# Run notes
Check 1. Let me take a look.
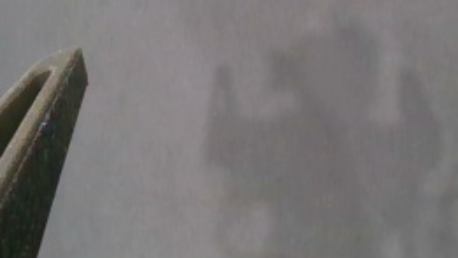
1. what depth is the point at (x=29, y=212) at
9.7cm
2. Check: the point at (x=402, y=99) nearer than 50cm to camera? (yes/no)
Yes
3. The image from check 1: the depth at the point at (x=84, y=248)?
36.7cm
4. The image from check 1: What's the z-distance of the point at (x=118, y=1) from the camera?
33.2cm
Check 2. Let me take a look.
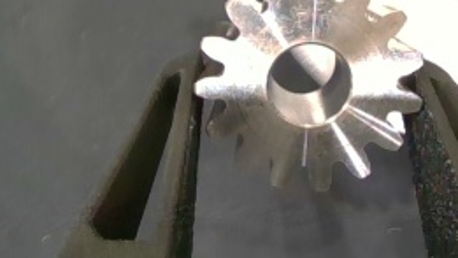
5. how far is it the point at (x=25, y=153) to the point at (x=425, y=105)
13.7cm
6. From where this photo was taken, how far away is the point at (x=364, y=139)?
10.5cm
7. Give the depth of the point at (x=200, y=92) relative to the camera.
10.5cm
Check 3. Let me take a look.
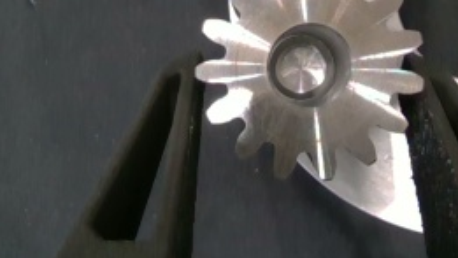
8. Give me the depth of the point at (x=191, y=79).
11.1cm
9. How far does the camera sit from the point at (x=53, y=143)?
16.8cm
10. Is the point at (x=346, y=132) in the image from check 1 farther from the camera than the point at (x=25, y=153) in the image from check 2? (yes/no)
Yes
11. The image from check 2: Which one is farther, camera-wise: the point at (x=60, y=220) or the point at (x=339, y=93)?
The point at (x=60, y=220)
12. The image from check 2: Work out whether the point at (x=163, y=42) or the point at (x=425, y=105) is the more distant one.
The point at (x=163, y=42)
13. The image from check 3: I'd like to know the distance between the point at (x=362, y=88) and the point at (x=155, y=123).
3.8cm
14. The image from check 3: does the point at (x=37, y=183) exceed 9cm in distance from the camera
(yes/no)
Yes
